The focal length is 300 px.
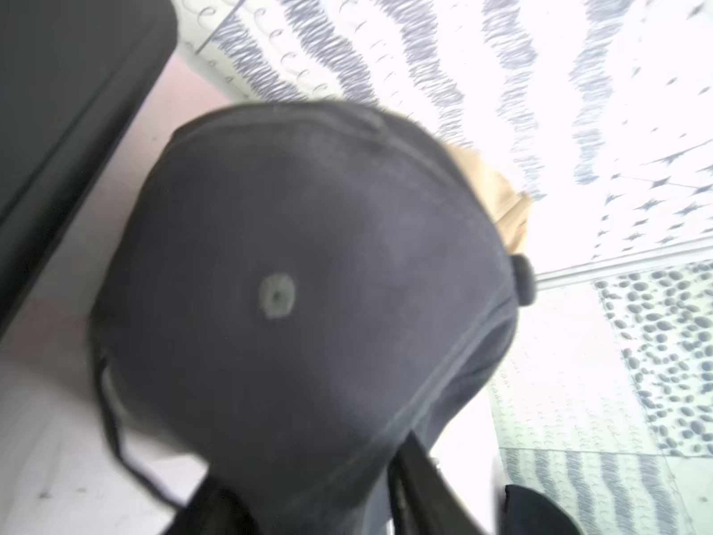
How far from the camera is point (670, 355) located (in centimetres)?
66.4

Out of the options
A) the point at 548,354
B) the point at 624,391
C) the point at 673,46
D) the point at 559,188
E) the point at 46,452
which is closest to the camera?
the point at 46,452

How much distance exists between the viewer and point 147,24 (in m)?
0.087

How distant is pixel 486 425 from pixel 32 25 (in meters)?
0.741

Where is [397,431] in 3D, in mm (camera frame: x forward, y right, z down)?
(68, 8, 34)

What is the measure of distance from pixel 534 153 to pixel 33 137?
41.6 centimetres

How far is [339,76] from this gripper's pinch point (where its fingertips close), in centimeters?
24.7

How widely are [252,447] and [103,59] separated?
0.100 meters

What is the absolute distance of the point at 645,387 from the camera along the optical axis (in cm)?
66.8

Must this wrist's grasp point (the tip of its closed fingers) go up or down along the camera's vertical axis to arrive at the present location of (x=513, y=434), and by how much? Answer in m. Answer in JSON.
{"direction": "down", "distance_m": 0.313}

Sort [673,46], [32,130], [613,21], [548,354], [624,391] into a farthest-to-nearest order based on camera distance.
[548,354]
[624,391]
[673,46]
[613,21]
[32,130]

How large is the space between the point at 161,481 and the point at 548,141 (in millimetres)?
421

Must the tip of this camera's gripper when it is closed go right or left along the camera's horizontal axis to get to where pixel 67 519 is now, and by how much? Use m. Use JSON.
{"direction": "left", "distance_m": 0.085}

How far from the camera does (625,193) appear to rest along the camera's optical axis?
0.472m

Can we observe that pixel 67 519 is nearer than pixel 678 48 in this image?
Yes

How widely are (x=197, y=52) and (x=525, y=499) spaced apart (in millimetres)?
733

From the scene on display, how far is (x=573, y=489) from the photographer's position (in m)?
0.679

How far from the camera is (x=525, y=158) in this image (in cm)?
36.8

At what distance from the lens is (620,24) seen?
0.242 meters

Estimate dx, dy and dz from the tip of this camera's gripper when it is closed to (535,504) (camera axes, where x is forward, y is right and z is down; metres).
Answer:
(0.447, 0.302, 0.318)

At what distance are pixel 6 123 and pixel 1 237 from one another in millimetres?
23

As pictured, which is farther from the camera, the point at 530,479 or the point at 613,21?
the point at 530,479

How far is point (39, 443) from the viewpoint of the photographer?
0.292 ft

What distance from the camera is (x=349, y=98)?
26.5 centimetres

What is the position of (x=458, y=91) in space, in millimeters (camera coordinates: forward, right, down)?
(274, 88, -146)

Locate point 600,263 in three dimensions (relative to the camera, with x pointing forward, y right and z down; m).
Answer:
(0.732, 0.532, -0.009)

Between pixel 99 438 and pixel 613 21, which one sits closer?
pixel 99 438
